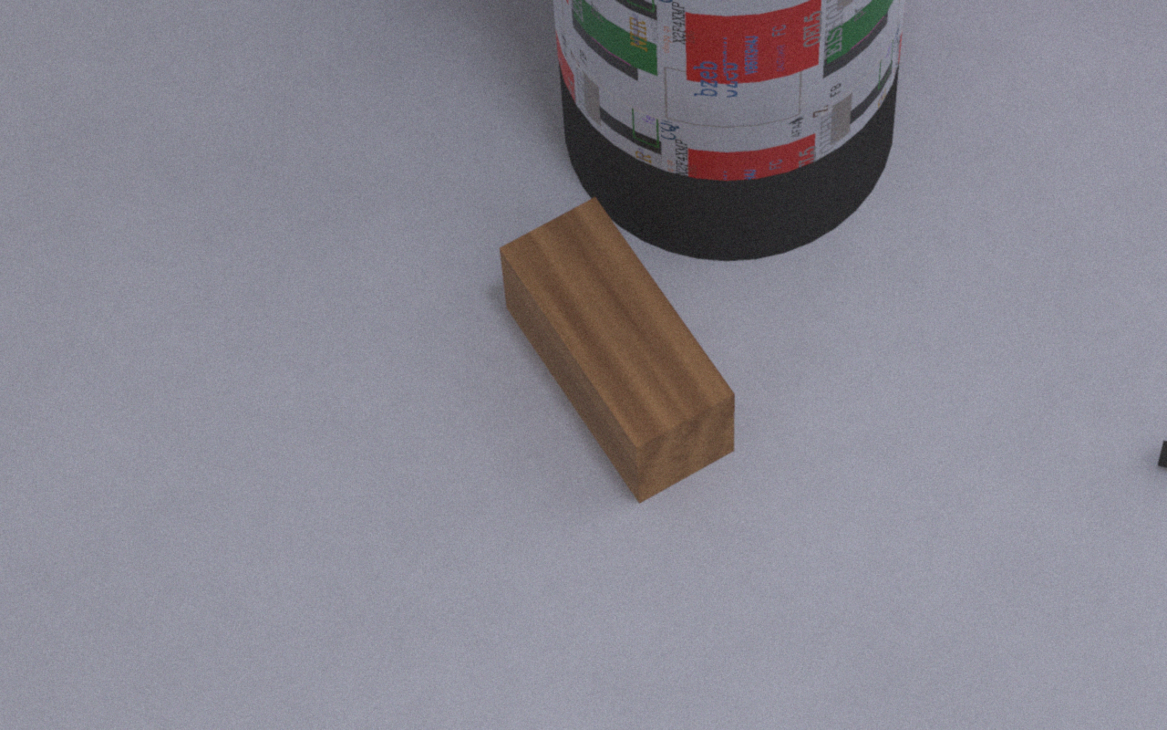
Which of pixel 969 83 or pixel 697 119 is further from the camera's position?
pixel 969 83

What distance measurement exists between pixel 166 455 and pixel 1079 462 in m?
0.230

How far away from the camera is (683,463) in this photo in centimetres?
80.2

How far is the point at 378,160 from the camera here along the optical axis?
858 mm

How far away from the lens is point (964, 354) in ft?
2.702

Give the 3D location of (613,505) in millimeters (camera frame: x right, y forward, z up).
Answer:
(7, 807, -35)

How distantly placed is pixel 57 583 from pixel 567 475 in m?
0.130

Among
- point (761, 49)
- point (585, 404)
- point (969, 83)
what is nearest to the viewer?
point (761, 49)

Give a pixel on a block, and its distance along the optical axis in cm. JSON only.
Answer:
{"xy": [618, 349], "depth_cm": 79.3}

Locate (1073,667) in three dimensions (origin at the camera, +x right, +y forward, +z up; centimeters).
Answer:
(11.9, 78.1, -7.3)

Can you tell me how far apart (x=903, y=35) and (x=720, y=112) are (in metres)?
0.111

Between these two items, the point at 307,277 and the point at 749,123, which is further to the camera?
the point at 307,277

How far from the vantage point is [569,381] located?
81.1 centimetres

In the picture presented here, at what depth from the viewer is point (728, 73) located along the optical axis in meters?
0.762

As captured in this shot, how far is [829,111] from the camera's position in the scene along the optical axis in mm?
789

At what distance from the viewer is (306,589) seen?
0.799 meters

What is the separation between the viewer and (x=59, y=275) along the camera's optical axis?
0.845 meters

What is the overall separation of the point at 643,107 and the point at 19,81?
0.190m
